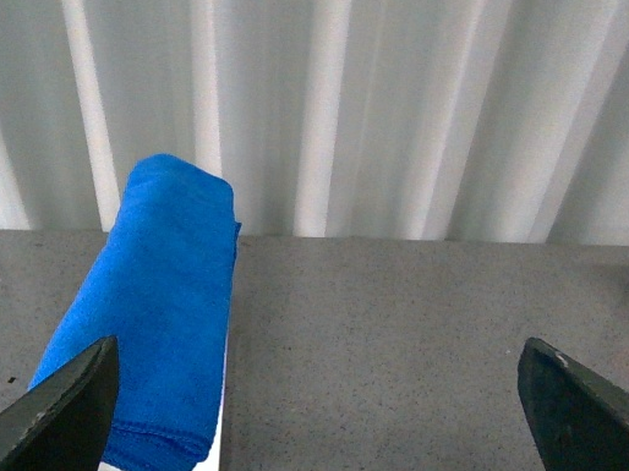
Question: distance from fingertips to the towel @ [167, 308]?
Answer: Around 0.244 meters.

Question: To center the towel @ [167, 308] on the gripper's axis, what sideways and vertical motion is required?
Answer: Left 0.079 meters, then down 0.129 meters.

